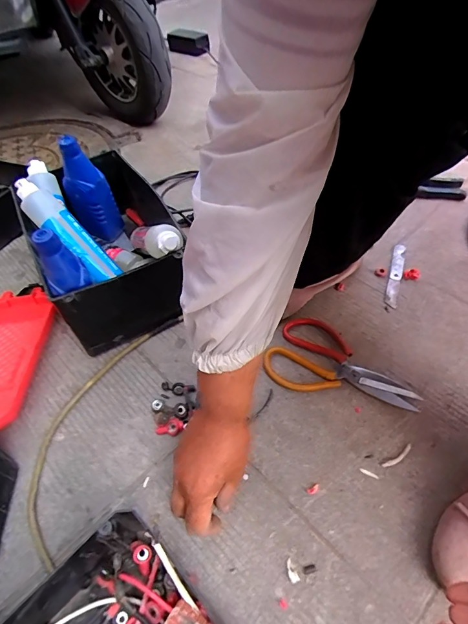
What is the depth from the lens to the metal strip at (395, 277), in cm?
63.0
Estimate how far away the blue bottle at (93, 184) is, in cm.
66.4
